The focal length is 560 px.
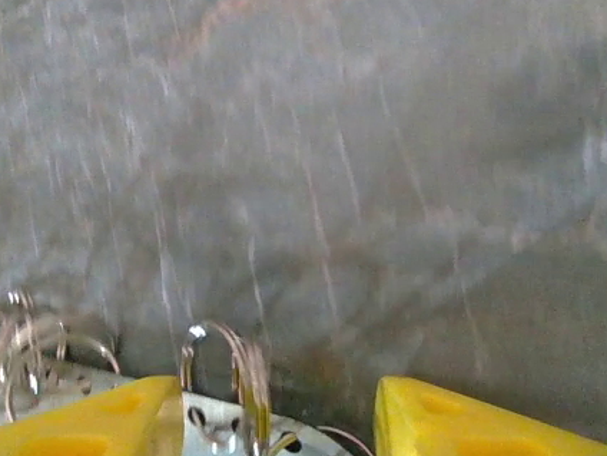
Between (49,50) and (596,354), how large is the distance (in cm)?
11.6

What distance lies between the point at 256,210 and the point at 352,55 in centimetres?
3.2

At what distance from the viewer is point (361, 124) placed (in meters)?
0.09

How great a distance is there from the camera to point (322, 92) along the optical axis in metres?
0.09

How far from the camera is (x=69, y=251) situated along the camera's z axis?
0.402 feet

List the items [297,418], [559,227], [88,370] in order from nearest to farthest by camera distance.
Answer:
[559,227], [297,418], [88,370]

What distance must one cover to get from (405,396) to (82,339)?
0.08 meters

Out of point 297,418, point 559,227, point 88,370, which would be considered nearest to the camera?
point 559,227

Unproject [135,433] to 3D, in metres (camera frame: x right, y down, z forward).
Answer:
(-0.021, 0.026, 0.072)

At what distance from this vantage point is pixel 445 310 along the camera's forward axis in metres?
0.09

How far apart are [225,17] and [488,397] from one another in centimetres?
7.7

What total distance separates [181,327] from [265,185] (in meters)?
0.04

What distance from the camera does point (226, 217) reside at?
104 millimetres

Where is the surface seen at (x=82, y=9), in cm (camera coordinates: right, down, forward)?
(-4.6, -4.5, 11.0)

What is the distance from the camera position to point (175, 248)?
110 mm

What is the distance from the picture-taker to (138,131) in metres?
0.11

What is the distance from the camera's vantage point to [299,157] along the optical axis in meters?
0.10

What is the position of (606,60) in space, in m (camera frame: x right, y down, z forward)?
(0.040, -0.022, 0.075)

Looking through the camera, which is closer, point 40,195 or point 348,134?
point 348,134

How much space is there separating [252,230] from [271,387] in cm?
3.0

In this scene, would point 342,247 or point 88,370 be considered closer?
point 342,247

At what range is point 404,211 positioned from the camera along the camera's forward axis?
0.09 m

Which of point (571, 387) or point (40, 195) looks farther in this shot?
point (40, 195)
